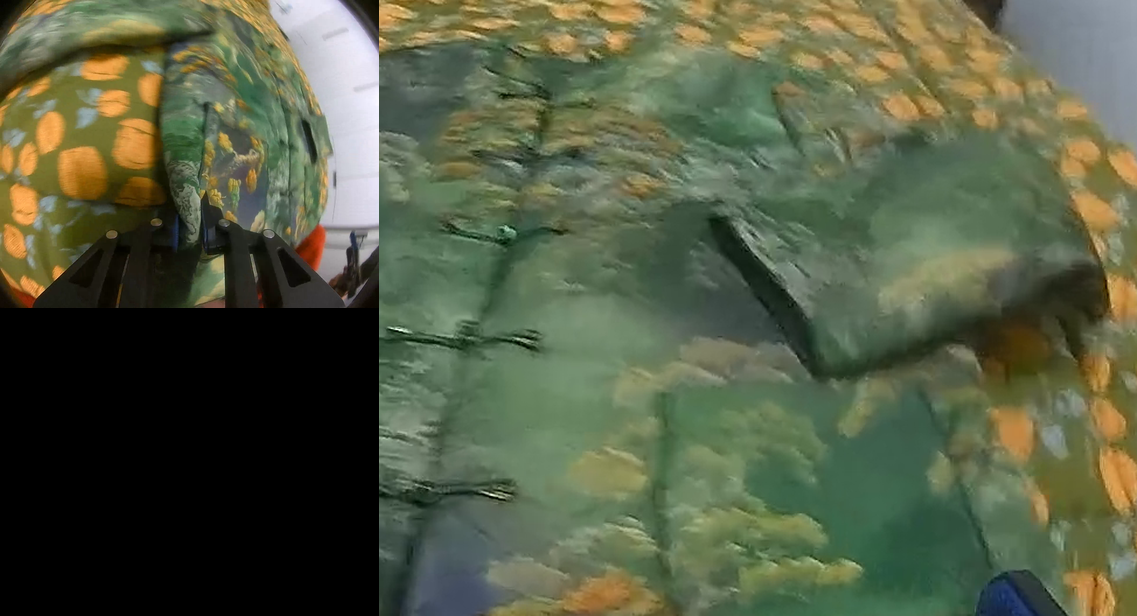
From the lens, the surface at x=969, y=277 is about 39 cm away.
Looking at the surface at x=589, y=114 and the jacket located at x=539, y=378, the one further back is the surface at x=589, y=114.
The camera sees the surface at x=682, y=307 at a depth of 40 cm.
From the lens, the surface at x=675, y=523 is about 29 cm away.
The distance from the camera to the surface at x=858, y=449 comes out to 34 cm.
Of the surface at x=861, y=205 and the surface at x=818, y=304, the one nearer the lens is the surface at x=818, y=304.
